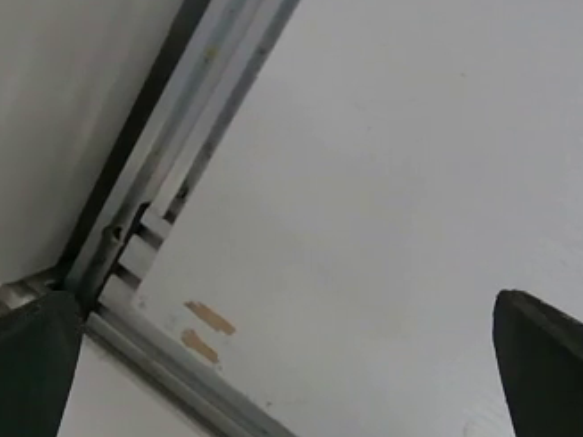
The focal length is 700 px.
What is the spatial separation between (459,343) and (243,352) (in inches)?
4.59

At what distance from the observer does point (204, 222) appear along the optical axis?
379mm

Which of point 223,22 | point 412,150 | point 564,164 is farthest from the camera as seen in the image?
point 223,22

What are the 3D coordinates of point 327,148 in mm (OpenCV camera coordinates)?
(18, -35, 351)

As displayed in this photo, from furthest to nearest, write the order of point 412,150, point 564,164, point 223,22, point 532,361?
point 223,22, point 412,150, point 564,164, point 532,361

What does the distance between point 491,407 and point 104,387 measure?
0.219 meters

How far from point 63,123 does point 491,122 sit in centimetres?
22.8

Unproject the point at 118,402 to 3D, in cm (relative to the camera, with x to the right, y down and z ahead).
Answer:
(-10.1, 10.7, 40.6)

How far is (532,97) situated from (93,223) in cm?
27.8

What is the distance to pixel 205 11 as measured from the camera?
0.408m

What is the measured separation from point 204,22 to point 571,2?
0.202 m

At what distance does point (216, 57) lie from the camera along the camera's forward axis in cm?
39.6

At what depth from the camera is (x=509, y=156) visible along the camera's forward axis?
323 millimetres

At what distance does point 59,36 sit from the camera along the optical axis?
1.117 ft

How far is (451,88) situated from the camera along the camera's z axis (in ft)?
1.074

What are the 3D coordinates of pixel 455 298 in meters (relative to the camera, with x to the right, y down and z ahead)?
(0.081, 0.039, 0.340)

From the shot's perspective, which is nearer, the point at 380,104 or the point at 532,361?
the point at 532,361

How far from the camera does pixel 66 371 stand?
14.5 centimetres

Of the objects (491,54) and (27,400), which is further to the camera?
(491,54)

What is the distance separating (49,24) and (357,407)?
243 mm

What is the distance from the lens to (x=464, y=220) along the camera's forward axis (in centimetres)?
33.3

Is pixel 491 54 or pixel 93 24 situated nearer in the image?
pixel 491 54

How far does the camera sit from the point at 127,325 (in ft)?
1.355
